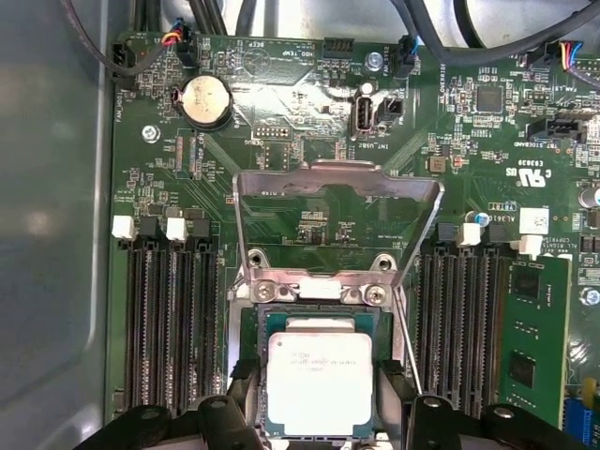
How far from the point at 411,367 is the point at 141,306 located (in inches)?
4.67

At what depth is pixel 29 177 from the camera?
0.113 m

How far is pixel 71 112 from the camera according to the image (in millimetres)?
133

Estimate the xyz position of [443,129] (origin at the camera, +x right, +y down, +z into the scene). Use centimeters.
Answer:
(6.4, -4.4, 16.2)

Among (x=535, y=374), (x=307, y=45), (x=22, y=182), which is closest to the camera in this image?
(x=22, y=182)

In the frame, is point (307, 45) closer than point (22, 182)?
No

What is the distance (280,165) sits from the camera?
0.526ft

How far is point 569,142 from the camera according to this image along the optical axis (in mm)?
164

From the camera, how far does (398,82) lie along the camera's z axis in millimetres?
162

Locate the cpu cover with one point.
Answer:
(338, 176)

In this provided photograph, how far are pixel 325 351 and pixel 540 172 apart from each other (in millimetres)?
123

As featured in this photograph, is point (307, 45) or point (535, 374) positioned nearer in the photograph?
point (535, 374)

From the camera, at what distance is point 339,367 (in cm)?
15.3

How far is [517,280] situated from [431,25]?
10.3cm

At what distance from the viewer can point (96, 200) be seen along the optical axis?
0.497 ft

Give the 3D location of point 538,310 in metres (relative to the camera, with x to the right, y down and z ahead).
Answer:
(0.091, 0.031, 0.139)

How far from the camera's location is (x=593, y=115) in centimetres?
16.1

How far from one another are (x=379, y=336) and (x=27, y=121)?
148 millimetres
